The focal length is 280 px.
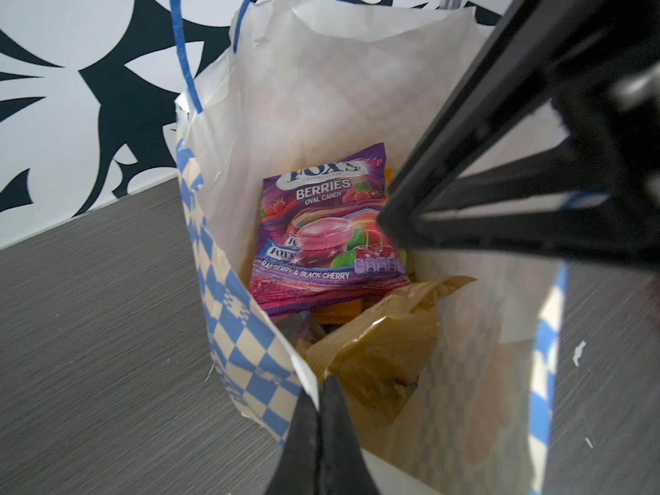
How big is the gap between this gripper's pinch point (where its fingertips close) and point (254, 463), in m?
0.265

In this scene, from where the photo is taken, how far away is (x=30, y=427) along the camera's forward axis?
0.987 feet

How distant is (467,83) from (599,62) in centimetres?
4.0

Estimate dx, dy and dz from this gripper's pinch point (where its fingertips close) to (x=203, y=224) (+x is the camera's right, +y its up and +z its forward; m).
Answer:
(-0.052, 0.057, 0.026)

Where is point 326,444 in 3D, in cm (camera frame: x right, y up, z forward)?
(-0.1, -4.4, 6.8)

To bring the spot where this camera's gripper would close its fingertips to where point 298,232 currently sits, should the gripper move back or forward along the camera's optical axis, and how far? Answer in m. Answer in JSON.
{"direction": "forward", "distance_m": 0.150}

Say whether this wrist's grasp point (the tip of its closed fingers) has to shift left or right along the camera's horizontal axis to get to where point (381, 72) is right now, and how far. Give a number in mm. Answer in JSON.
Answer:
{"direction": "right", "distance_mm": 54}

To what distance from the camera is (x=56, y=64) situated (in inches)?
13.24

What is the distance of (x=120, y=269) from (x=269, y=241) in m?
0.298

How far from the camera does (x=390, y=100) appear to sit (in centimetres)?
28.2

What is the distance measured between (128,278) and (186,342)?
137 mm

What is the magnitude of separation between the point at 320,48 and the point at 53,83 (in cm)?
37.8

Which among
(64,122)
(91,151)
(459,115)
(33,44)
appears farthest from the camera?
(91,151)

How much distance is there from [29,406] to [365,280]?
412 millimetres

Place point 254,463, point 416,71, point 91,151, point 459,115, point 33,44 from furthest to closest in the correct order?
point 91,151
point 33,44
point 254,463
point 416,71
point 459,115

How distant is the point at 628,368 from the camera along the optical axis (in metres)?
0.345

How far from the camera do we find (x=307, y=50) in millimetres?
245

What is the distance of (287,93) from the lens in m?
0.262

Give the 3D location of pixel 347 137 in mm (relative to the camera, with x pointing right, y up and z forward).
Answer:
(19, 115, 306)

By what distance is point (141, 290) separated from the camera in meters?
0.382

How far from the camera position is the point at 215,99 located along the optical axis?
0.173 metres

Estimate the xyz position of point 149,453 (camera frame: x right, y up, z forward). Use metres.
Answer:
(-0.192, -0.204, 0.293)

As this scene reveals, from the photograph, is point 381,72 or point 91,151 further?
point 91,151

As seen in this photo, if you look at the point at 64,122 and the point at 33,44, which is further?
the point at 64,122

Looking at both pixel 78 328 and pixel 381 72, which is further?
pixel 78 328

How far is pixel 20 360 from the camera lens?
33.3cm

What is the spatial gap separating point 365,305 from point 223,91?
17.9cm
